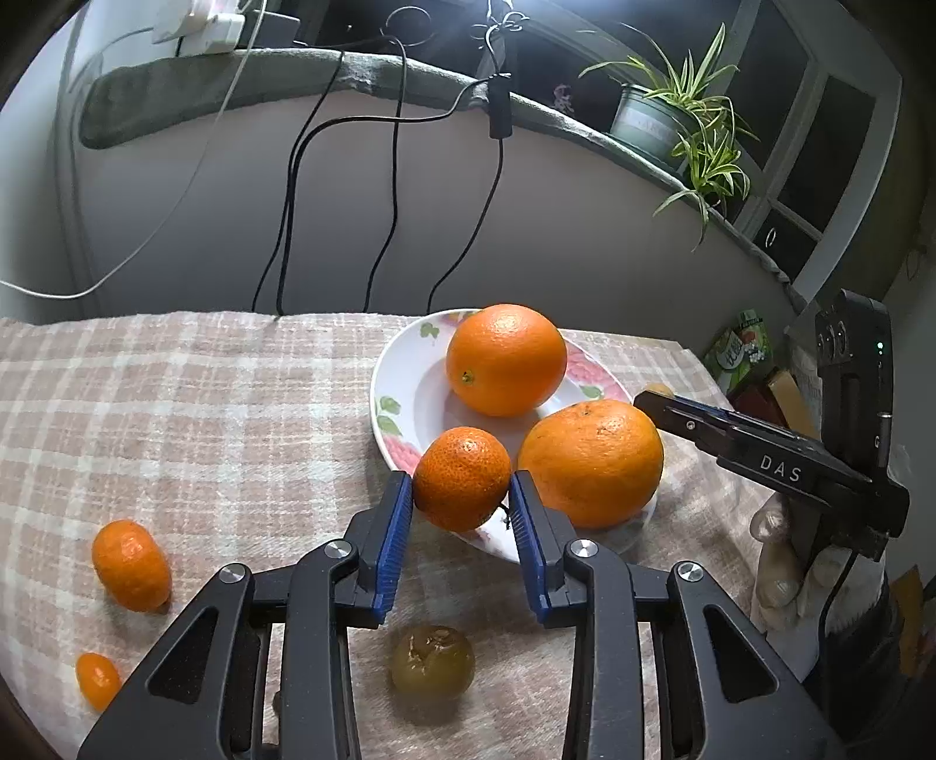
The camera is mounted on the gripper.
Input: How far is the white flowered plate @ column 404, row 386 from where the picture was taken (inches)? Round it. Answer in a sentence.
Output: The depth of the white flowered plate @ column 404, row 386 is 8 inches.
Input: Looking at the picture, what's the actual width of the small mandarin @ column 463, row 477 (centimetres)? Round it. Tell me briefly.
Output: The small mandarin @ column 463, row 477 measures 3 centimetres across.
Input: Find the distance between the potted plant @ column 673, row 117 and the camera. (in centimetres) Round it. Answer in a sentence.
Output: From the viewpoint of this photo, the potted plant @ column 673, row 117 is 33 centimetres away.
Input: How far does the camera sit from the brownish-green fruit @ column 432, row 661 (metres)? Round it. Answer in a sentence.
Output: The distance between the lens and the brownish-green fruit @ column 432, row 661 is 0.10 metres.
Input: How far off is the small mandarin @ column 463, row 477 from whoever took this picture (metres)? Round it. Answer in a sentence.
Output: Relative to the camera, the small mandarin @ column 463, row 477 sits at a depth of 0.11 metres.
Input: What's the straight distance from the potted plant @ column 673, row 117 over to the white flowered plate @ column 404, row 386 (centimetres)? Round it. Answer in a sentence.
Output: As the crow flies, the potted plant @ column 673, row 117 to the white flowered plate @ column 404, row 386 is 52 centimetres.
